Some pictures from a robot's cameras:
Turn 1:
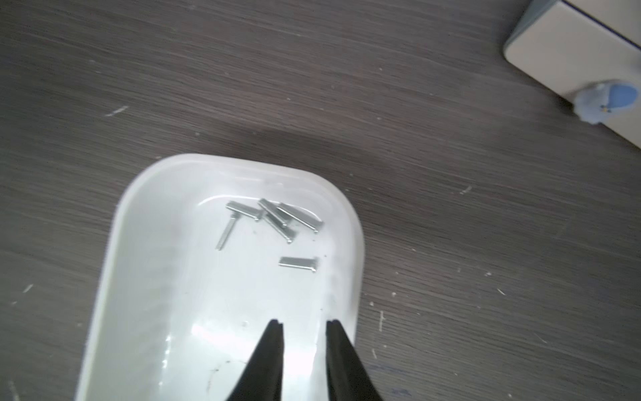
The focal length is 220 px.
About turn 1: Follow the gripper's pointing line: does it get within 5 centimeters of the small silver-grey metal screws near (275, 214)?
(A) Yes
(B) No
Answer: (A) Yes
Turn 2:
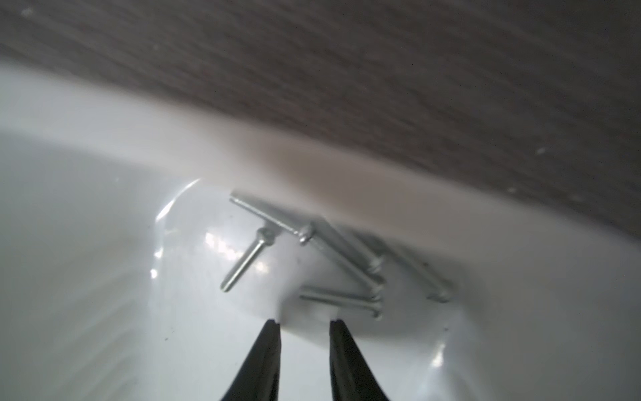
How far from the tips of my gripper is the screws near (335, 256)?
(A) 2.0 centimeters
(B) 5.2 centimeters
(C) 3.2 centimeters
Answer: (C) 3.2 centimeters
